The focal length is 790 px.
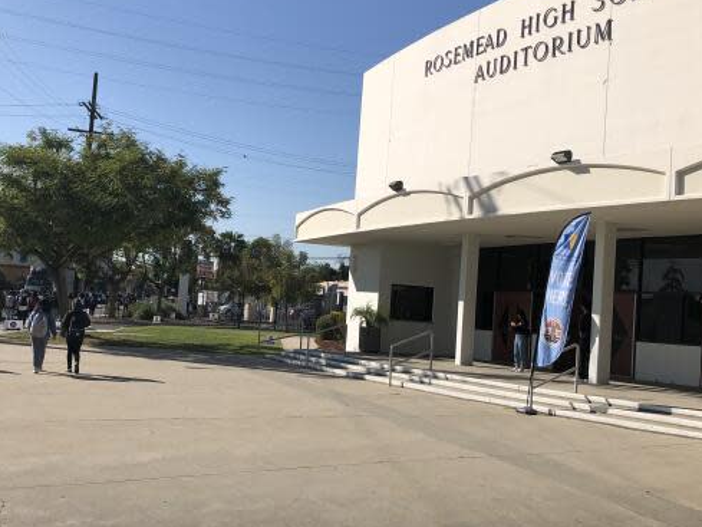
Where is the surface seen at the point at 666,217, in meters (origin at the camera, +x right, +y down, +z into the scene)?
(6.31, -0.92, 16.22)

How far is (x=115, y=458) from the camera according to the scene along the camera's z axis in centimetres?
829

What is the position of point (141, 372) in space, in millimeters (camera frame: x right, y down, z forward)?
(-4633, 2412, 17180)

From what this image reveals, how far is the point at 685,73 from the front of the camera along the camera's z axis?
628 inches

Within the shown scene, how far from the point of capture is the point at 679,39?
1606 cm

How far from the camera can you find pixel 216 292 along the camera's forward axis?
69.7 m

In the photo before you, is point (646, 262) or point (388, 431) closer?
point (388, 431)

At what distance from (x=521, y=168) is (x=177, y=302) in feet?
139

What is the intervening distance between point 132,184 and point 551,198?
567 inches

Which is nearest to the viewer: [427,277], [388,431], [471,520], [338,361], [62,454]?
[471,520]

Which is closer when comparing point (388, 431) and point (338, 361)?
point (388, 431)

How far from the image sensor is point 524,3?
19.8 meters

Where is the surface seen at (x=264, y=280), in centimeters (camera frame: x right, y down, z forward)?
(-635, 127, 5769)

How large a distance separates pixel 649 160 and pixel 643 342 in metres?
6.22

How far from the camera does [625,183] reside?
49.2 feet

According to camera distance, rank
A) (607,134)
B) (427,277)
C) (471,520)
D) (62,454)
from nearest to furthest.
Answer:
(471,520) → (62,454) → (607,134) → (427,277)

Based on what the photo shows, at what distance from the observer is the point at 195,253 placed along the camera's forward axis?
180 feet

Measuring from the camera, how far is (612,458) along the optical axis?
10.2 m

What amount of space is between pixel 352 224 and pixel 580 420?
35.6 feet

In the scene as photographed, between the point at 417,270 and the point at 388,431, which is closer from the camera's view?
the point at 388,431

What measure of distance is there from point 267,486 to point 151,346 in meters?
18.6

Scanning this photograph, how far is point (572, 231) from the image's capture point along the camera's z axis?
13.4 metres

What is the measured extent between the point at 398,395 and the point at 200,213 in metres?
13.9
